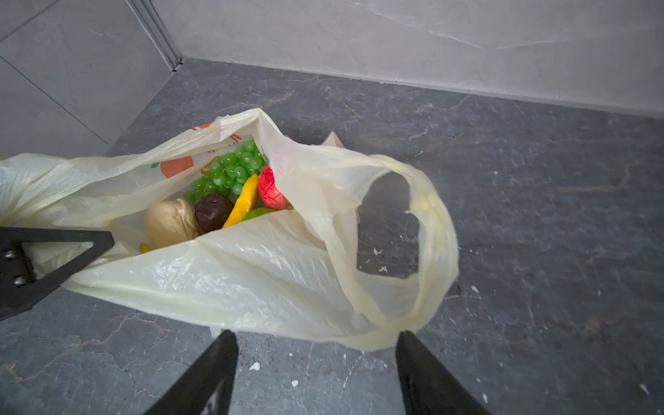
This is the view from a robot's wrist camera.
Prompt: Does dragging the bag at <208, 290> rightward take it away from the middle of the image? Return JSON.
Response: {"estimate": "no"}

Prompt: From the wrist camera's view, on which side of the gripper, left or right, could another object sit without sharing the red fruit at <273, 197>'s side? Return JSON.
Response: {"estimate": "right"}

